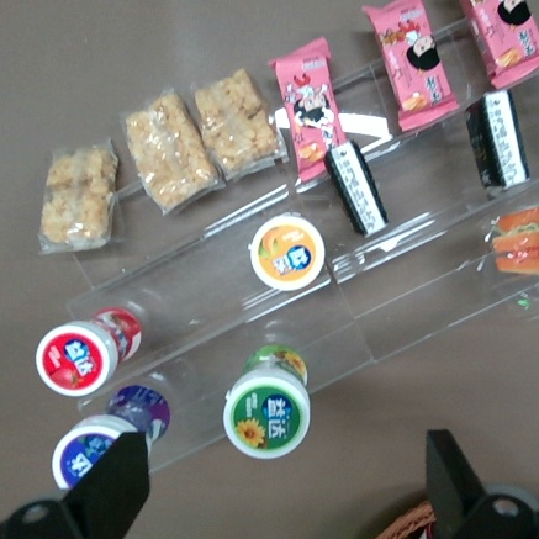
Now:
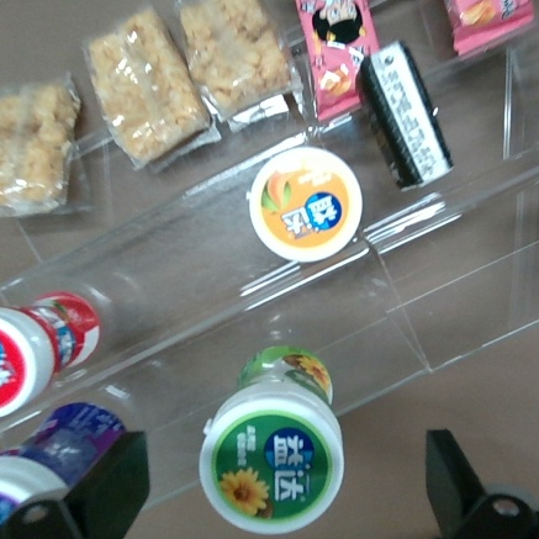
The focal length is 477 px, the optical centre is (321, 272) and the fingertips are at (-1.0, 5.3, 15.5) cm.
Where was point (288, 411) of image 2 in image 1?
[276, 384]
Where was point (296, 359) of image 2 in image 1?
[282, 354]
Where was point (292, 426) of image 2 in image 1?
[279, 393]
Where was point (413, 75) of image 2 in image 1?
[360, 162]
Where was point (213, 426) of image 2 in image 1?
[231, 394]
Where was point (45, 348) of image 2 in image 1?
[113, 348]
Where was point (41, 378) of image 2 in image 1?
[111, 368]
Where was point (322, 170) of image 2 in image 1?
[298, 231]
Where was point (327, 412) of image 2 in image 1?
[300, 386]
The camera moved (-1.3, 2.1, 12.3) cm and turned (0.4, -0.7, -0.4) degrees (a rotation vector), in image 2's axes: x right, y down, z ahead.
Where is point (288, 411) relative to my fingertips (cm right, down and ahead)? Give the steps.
Match in image 1: (276, 384)
Lens distortion: small
Without the rotation = (276, 384) rotated by (-0.4, 0.7, 0.4) degrees = (281, 387)
Parallax in y = 387 - 411 = -24 px
Pixels from centre = 387 - 272 = 115 px
Depth = (focal length * move down - pixels from centre * move ahead) / parallax = (477 * 2.1 - 115 * 12.3) / (-24) = (1001.7 - 1414.5) / (-24) = -412.8 / (-24) = 17.2 cm
Right of the camera = (x - centre x) * depth / focal length = (288 - 321) * 17.2 / 477 = -1.2 cm
Down from the camera = (y - centre y) * depth / focal length = (411 - 272) * 17.2 / 477 = 5.0 cm
From the fingertips = (right, down, depth) - fingertips = (-1.2, 5.0, 17.2) - (-1.0, 5.3, 15.5) = (-0.2, -0.3, 1.7) cm
Between the fingers? no
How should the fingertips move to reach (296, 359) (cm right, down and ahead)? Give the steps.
Match in image 1: (282, 354)
Lens distortion: small
Without the rotation = (282, 354) rotated by (-0.4, 0.7, 0.4) degrees = (287, 357)
Parallax in x = 287 - 296 = -9 px, too small to triangulate
Depth ≈ 24.0 cm
Right of the camera = (x - centre x) * depth / focal length = (296 - 321) * 24.0 / 477 = -1.3 cm
Down from the camera = (y - centre y) * depth / focal length = (359 - 272) * 24.0 / 477 = 4.4 cm
From the fingertips = (right, down, depth) - fingertips = (-1.3, 4.4, 24.0) - (-1.0, 5.3, 15.5) = (-0.3, -0.9, 8.5) cm
Between the fingers? no
